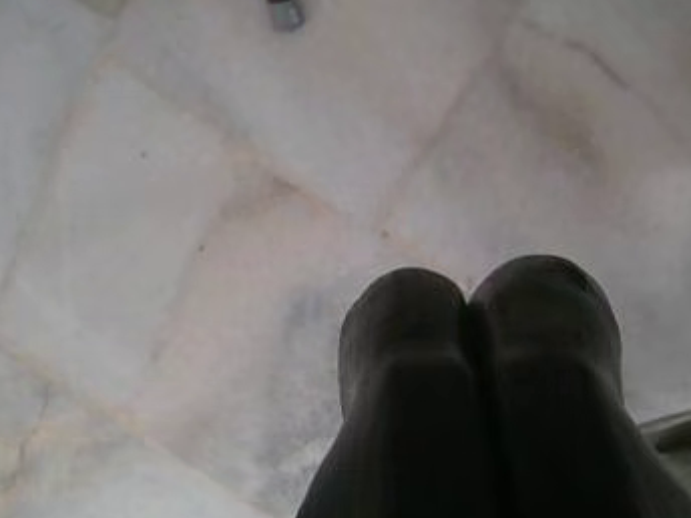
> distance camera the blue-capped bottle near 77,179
not in view
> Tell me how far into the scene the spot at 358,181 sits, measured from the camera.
64.2 cm
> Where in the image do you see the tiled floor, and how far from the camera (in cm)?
63,195, 69.1 cm
